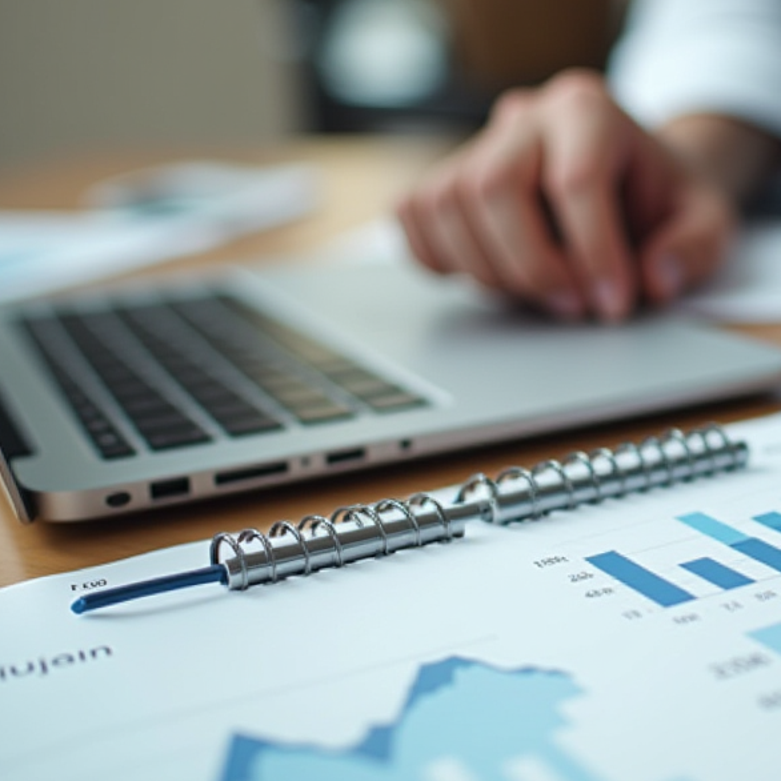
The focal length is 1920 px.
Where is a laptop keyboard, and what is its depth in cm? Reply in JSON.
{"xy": [200, 372], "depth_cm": 59.2}
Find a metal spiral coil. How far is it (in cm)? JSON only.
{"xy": [473, 503], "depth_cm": 48.9}
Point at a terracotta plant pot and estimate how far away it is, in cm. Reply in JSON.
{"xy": [525, 17], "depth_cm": 186.4}
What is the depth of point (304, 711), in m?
0.41
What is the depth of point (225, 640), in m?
0.44
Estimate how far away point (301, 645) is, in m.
0.44
